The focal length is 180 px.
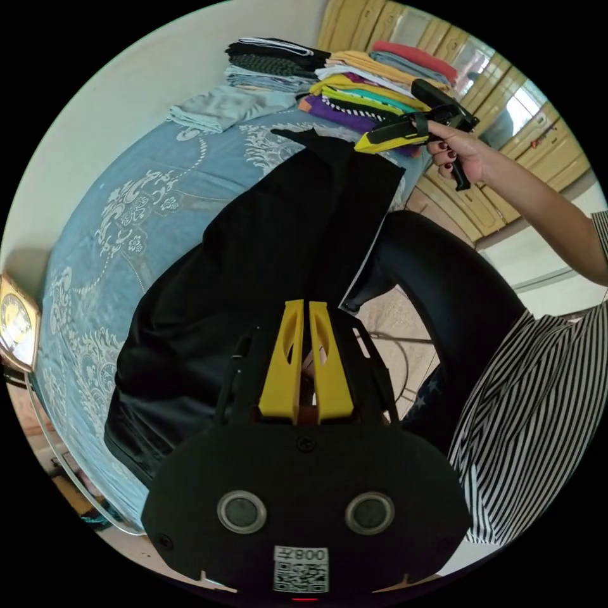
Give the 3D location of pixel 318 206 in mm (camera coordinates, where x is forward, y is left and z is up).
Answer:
(345, -26, 223)

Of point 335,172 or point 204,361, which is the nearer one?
point 204,361

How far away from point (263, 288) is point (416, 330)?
3.369ft

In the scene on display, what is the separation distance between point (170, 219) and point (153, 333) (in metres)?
0.266

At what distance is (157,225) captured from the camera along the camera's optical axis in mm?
309

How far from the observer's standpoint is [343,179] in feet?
1.189

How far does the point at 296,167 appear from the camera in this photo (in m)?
0.357

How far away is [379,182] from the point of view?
374mm

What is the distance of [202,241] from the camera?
0.308 meters

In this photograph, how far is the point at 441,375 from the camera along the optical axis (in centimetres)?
31.4

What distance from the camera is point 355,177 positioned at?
0.368 meters

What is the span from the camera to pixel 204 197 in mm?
329

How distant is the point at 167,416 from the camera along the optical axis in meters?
0.229

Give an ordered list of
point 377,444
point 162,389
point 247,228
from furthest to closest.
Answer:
point 247,228
point 162,389
point 377,444

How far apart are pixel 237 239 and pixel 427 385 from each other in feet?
1.714

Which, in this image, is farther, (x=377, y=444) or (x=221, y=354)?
(x=221, y=354)

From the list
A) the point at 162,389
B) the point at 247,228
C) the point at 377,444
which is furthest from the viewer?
the point at 247,228

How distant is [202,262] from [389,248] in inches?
16.71

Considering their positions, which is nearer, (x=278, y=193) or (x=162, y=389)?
(x=162, y=389)

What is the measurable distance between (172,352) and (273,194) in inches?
14.99

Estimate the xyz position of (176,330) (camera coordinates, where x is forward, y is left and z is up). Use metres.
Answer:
(0.271, 0.238, -0.036)

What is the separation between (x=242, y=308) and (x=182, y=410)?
221 millimetres

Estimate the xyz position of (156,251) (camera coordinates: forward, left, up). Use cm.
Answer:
(30.1, 34.0, 13.3)
